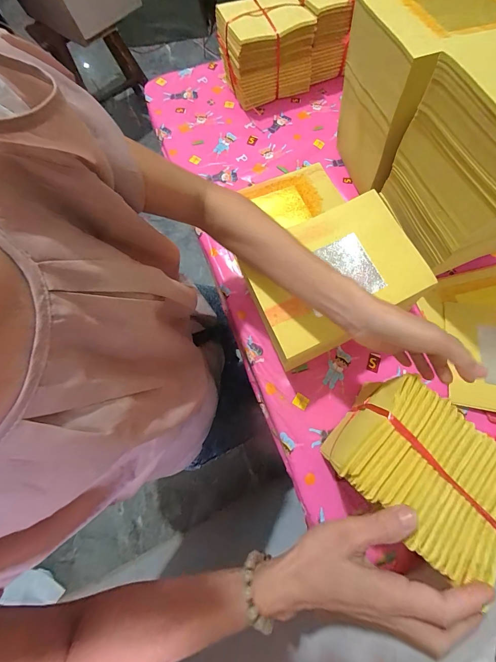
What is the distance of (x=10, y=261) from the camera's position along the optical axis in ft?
0.619

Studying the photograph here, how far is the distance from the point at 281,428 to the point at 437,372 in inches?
8.98

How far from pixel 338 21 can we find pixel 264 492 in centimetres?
130.9

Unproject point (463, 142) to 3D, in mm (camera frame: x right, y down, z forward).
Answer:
(229, -199, 253)

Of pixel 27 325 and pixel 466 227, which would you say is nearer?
pixel 27 325

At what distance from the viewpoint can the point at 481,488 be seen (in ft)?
0.874

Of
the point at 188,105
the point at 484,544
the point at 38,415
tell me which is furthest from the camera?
the point at 188,105

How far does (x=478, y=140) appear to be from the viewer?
0.780 feet

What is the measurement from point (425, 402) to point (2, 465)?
320mm

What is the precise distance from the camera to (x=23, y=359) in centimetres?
19.5

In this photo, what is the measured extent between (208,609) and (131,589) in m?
0.093

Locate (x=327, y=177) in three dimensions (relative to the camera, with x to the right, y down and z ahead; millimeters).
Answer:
(158, -305, 520)

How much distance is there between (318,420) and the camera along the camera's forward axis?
45.2cm

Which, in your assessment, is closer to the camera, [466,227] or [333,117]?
[466,227]

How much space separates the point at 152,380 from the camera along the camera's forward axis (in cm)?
32.4

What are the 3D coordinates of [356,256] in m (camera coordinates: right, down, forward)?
(0.153, -0.106, 0.380)

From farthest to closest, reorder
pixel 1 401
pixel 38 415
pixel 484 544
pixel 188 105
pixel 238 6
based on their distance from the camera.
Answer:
pixel 188 105, pixel 238 6, pixel 484 544, pixel 38 415, pixel 1 401

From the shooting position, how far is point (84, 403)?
0.240 meters

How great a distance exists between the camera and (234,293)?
0.503m

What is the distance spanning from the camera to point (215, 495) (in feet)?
3.782

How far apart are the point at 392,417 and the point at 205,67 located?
813 mm

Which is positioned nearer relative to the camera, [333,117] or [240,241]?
[240,241]

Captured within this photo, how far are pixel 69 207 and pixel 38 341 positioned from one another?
0.354 feet
